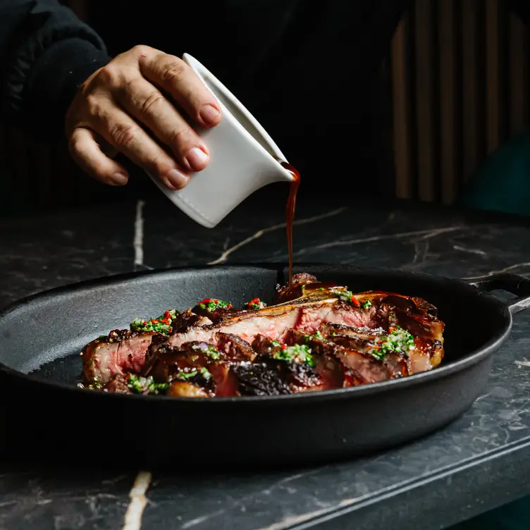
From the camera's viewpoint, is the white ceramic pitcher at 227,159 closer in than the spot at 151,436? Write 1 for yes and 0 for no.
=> 0
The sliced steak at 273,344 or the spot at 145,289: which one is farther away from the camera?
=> spot at 145,289
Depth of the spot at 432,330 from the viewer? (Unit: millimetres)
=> 781
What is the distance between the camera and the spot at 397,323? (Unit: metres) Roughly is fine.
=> 0.80
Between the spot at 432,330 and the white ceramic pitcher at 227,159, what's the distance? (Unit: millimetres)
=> 171
